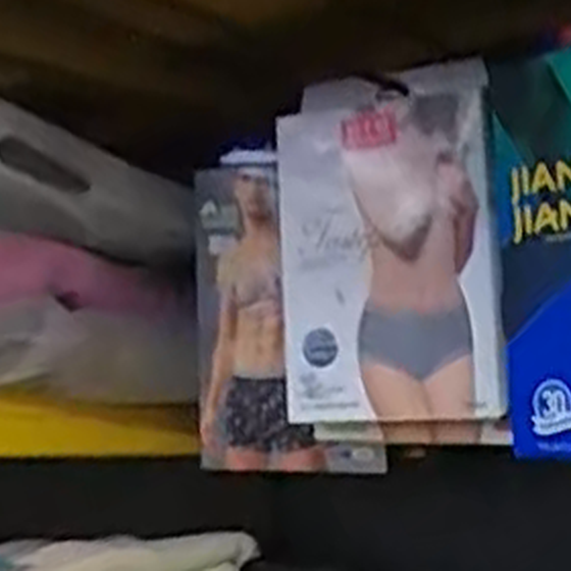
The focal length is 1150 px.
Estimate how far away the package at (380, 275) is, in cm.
59.2
